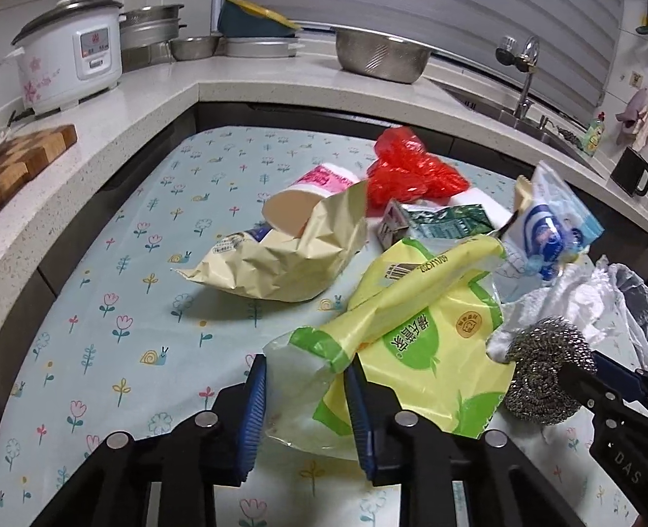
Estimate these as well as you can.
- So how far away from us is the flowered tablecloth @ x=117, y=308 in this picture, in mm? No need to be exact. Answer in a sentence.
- The estimated depth of the flowered tablecloth @ x=117, y=308 from the camera is 200 millimeters.
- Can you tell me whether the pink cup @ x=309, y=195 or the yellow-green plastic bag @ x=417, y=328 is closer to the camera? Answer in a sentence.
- Comparing the pink cup @ x=309, y=195 and the yellow-green plastic bag @ x=417, y=328, the smaller distance from the camera belongs to the yellow-green plastic bag.
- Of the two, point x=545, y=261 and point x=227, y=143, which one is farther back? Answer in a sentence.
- Between point x=545, y=261 and point x=227, y=143, the one lying at greater depth is point x=227, y=143.
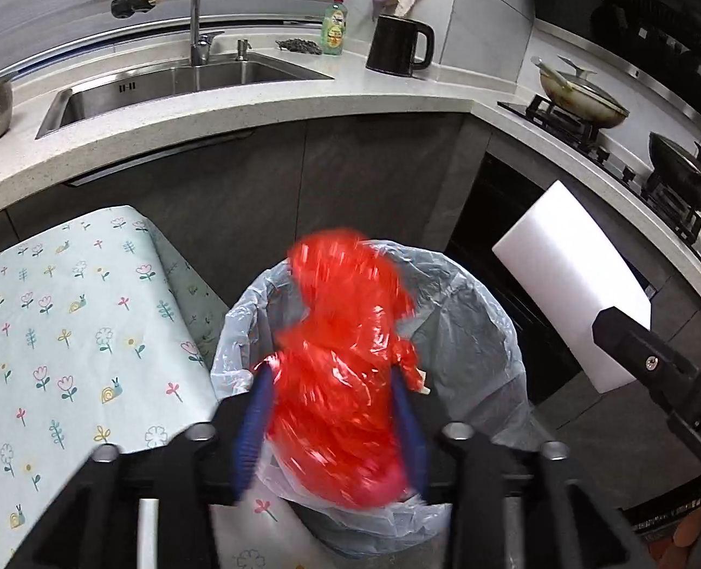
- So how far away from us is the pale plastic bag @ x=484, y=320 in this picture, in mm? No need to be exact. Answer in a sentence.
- The estimated depth of the pale plastic bag @ x=484, y=320 from the camera is 305 millimeters.
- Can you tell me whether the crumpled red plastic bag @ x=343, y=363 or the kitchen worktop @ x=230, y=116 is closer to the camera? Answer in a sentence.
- Comparing the crumpled red plastic bag @ x=343, y=363 and the kitchen worktop @ x=230, y=116, the smaller distance from the camera belongs to the crumpled red plastic bag.
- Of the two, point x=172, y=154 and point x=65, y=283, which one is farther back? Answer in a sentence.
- Between point x=172, y=154 and point x=65, y=283, the one lying at greater depth is point x=172, y=154.
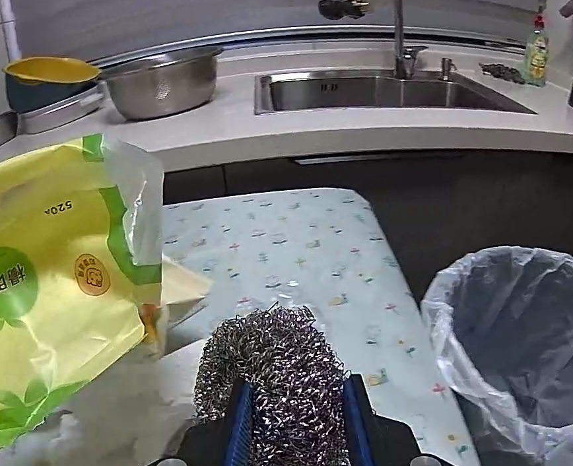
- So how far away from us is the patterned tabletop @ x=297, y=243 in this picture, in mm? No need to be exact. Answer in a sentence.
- The estimated depth of the patterned tabletop @ x=297, y=243 from the camera is 469 millimeters.
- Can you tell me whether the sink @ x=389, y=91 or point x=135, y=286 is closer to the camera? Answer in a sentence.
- Comparing the sink @ x=389, y=91 and point x=135, y=286, the smaller distance from the camera belongs to point x=135, y=286.
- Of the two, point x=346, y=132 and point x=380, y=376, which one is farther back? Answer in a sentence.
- Between point x=346, y=132 and point x=380, y=376, the one lying at greater depth is point x=346, y=132.
